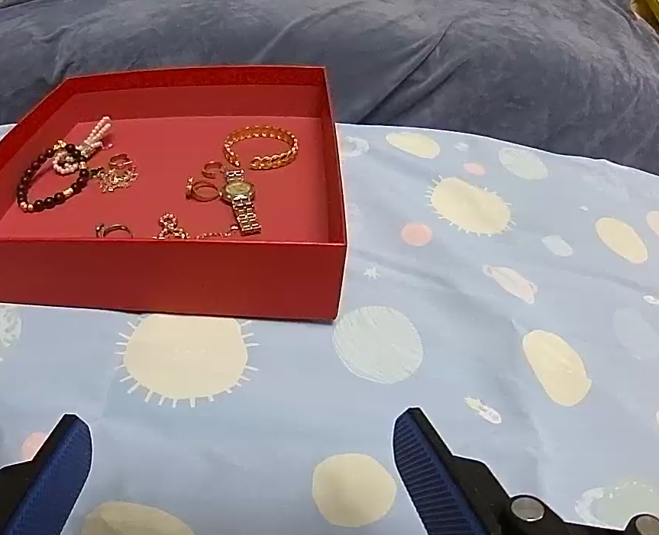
What's the camera depth reading for the point at <575, 282>? Use inches. Answer in JSON. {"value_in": 11.4}
What's the camera depth reading for the point at <24, 20>? Use inches. Answer in JSON. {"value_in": 29.3}
What's the camera depth reading for the point at <136, 511>? Use inches. Answer in JSON. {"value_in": 6.2}
